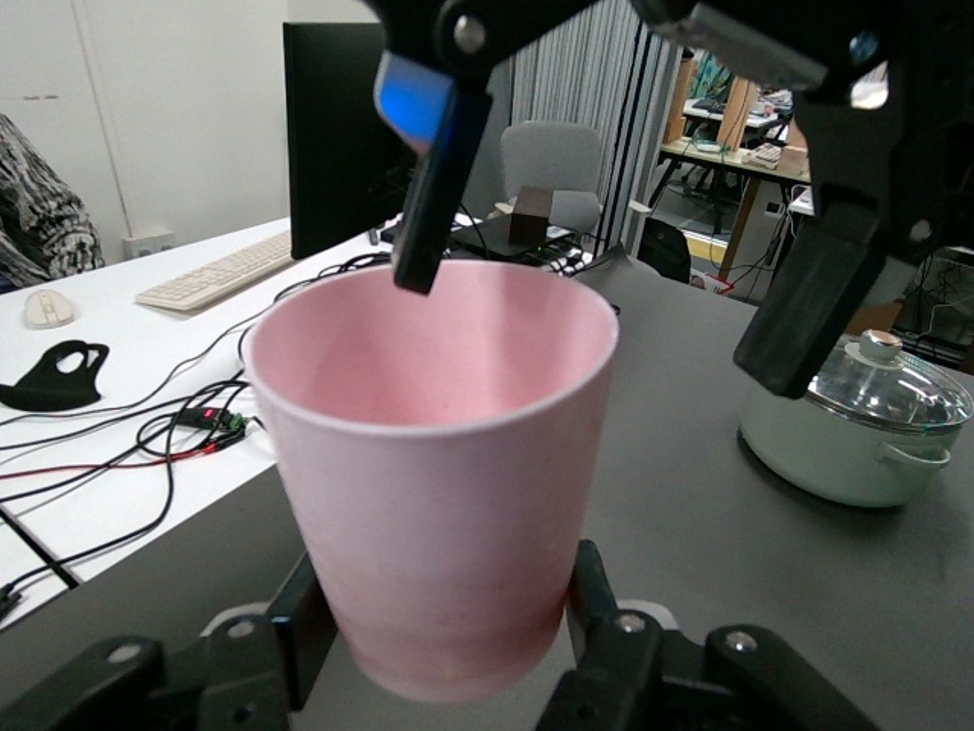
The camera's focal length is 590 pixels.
> I need the length of the cup near column 442, row 457. Measure in centimetres. Tell me briefly.
Somewhere around 9.7 centimetres.
> For my lab report, what is the width of the cup near column 442, row 457? Measure in centimetres. Tell me briefly.
Roughly 5.7 centimetres.
> How far does the camera sit from the cup near column 442, row 457? Measure in centimetres. Tell me briefly.
The depth is 8.4 centimetres.
